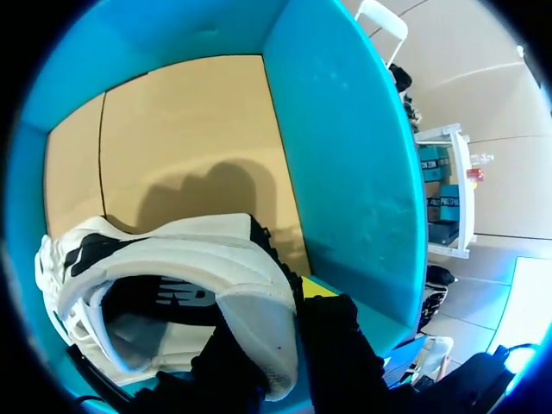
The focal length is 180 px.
In this image, is the white shoe seen at (x=191, y=260) over 13 centimetres away from the camera?
Answer:
no
Need depth of the point at (x=313, y=143) from the camera.
Answer:
13.7 centimetres
Find the depth of the point at (x=285, y=106).
Answer:
15.9 centimetres
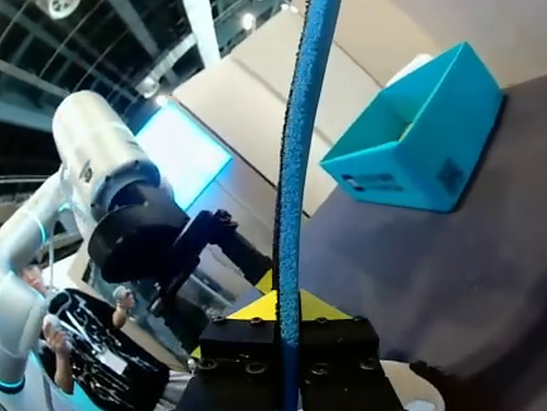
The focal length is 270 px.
In this image, is the insole seen at (x=304, y=136) over 10 centimetres away from the camera?
Answer:
no
Need depth of the point at (x=97, y=201) from the camera.
Answer:
22.7 centimetres
Find the depth of the point at (x=351, y=233).
Answer:
57.5 centimetres
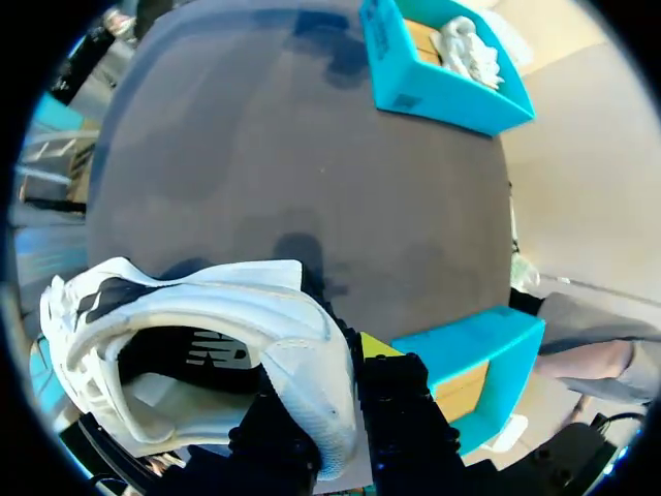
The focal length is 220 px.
In this image, is the point at (x=396, y=98) over 12 centimetres away from the camera?
Answer:
yes
Need depth of the point at (x=310, y=209) from the camera.
Answer:
30.9 centimetres
Find the depth of the point at (x=228, y=224).
Answer:
28.7 centimetres
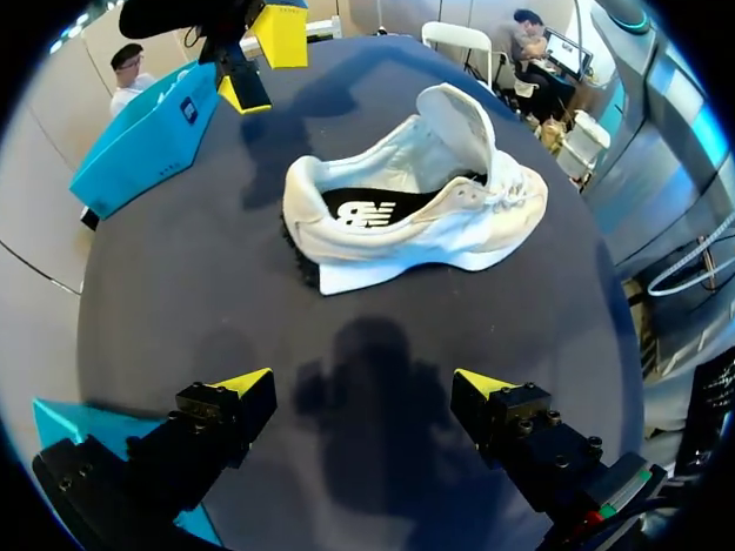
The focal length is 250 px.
In this image, is the shoe seen at (x=402, y=208) over 44 centimetres away from the camera?
Answer:
no
Need depth of the dark insole seen at (x=373, y=208) from the camera.
Answer:
21.5 centimetres
Find the depth of the point at (x=224, y=112).
Answer:
39.9 centimetres
